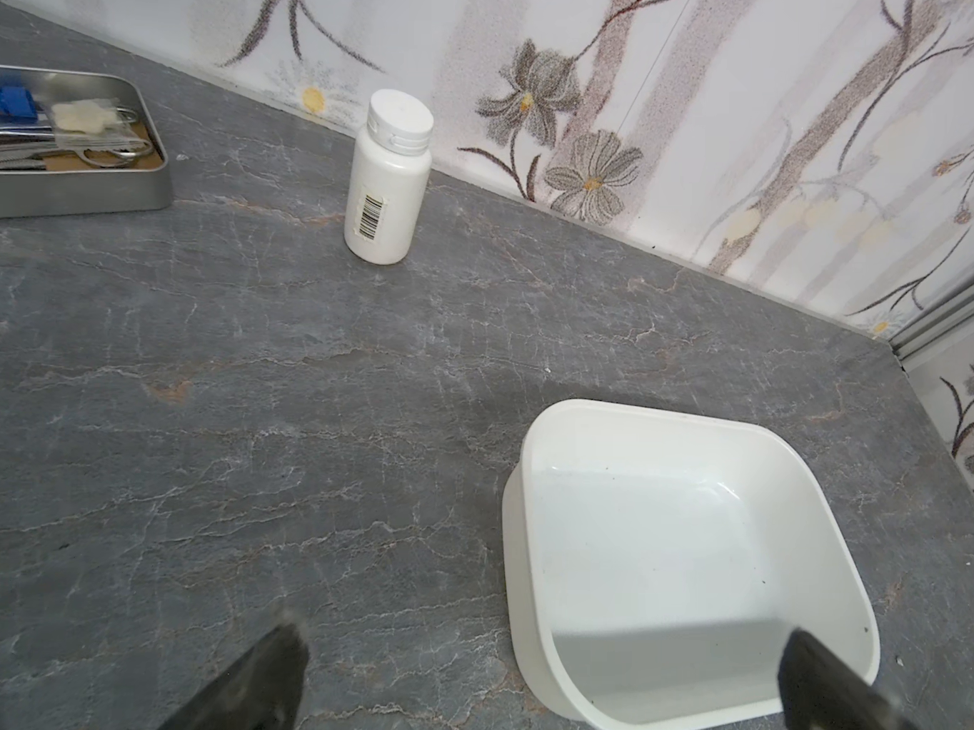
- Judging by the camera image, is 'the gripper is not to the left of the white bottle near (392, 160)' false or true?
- true
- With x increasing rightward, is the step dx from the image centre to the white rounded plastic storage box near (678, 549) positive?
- yes
